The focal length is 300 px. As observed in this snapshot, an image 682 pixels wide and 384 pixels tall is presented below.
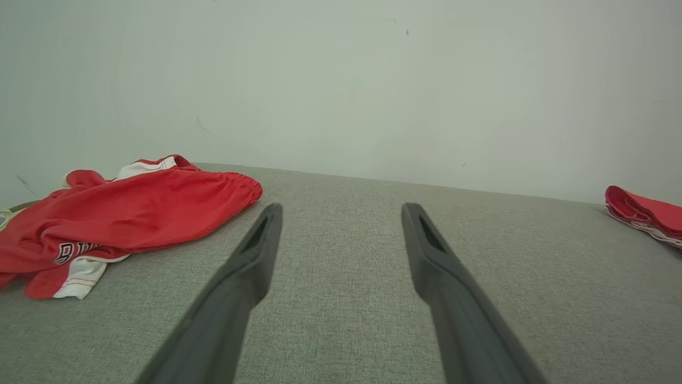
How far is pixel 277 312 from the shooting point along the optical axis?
9.01 inches

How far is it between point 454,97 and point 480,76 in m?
0.061

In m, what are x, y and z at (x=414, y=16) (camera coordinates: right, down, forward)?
(0.133, -0.321, 0.536)

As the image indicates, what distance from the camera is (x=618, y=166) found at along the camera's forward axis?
65.7cm

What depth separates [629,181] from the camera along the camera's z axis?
0.671 meters

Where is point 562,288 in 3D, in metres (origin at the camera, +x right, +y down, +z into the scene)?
(0.208, 0.090, 0.283)

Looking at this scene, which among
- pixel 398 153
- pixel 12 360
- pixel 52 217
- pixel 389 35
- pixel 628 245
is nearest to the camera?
pixel 12 360

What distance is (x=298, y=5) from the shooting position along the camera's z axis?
1.731ft

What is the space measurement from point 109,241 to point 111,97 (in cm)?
50.1

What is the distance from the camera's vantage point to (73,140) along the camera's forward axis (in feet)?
2.036

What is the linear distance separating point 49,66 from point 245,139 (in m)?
0.416

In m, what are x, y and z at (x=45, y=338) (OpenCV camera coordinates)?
(-0.203, 0.101, 0.195)

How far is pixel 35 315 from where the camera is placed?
0.688ft

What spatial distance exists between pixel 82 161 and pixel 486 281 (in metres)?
0.805

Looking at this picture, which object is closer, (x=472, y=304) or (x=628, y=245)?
(x=472, y=304)

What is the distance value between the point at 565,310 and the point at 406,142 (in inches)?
16.96

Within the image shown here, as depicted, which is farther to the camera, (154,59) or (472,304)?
(154,59)

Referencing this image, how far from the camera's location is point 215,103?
59.5 cm

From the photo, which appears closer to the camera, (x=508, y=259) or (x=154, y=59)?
(x=508, y=259)

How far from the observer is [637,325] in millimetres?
252

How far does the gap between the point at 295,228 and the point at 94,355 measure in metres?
0.187

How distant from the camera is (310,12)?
53.3 cm

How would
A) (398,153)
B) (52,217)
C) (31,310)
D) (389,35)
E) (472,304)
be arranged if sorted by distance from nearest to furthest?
(472,304) → (31,310) → (52,217) → (389,35) → (398,153)
